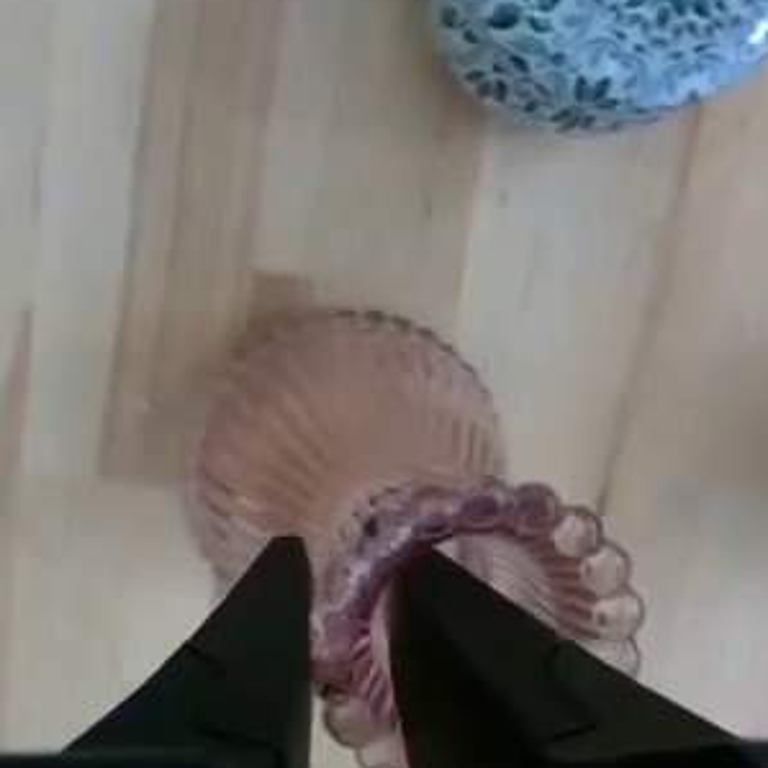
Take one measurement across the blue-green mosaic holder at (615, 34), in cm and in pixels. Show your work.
Physical size ≈ 5.5 cm
Edge pixels: (445, 57), (766, 57)
Size in the image = 766 − 445 = 321 px
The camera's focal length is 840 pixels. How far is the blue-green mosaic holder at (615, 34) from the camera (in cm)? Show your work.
Depth = focal length × physical size / size in the image = 840 × 5.5 / 321 = 14.4 cm
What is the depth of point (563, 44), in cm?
13.8
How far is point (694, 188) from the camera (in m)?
0.172
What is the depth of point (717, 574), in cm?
18.7
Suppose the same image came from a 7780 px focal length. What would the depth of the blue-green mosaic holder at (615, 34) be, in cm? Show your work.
Depth = focal length × physical size / size in the image = 7780 × 5.5 / 321 = 133.3 cm
